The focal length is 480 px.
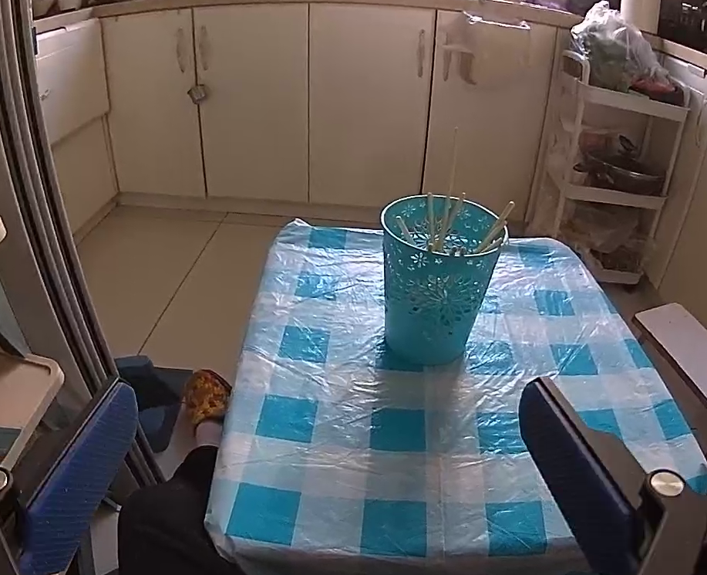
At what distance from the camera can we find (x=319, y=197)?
1576mm

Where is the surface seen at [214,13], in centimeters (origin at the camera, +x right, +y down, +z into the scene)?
(-41.2, -82.1, 121.2)

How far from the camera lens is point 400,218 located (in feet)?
1.721

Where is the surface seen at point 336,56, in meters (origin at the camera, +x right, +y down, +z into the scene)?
(-0.044, -0.676, 1.278)

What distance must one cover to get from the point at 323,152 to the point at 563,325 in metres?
1.070

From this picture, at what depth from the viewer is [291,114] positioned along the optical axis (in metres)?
1.402

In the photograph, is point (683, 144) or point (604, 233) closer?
point (683, 144)

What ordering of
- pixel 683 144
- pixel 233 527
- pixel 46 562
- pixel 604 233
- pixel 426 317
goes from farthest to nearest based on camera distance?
pixel 604 233, pixel 683 144, pixel 426 317, pixel 233 527, pixel 46 562

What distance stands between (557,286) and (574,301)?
0.040m

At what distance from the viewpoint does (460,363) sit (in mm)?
545

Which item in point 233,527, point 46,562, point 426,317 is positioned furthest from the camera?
point 426,317

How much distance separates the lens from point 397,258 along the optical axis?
18.63 inches

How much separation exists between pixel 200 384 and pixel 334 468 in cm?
60.2

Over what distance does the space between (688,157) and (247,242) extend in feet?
4.564

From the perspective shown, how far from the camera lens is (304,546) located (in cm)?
34.9

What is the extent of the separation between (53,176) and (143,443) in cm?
45.7

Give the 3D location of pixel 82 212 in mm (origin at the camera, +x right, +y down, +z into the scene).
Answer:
(-925, -242, 1416)

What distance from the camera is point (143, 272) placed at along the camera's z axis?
1.368 metres

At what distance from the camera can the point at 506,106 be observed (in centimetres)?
131.0

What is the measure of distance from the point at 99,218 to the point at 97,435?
1.708m

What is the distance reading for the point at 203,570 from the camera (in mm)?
322

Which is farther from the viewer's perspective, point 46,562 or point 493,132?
point 493,132

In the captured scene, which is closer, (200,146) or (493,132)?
(493,132)
